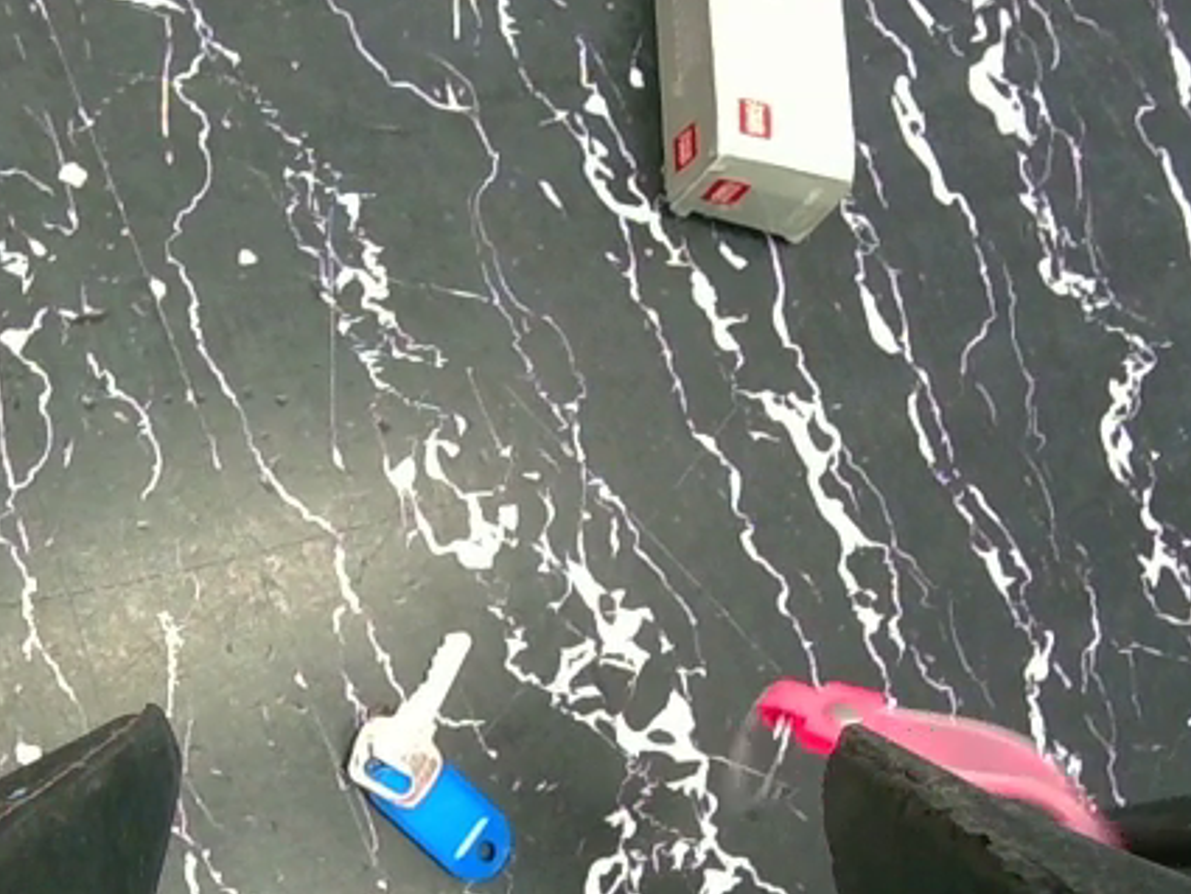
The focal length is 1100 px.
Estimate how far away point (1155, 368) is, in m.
0.458
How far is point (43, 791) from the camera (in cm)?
11.2
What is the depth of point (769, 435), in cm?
37.1
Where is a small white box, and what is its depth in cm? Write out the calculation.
Position in the image: (755, 77)
Edges: (662, 86), (847, 75)
Size in pixels = √((847 − 662)² + (86 − 75)²) = 185 px
Real size ≈ 6.1 cm
Distance from the camera = focal length × real size ÷ size in pixels = 1100 × 6.1 ÷ 185 = 36.3 cm
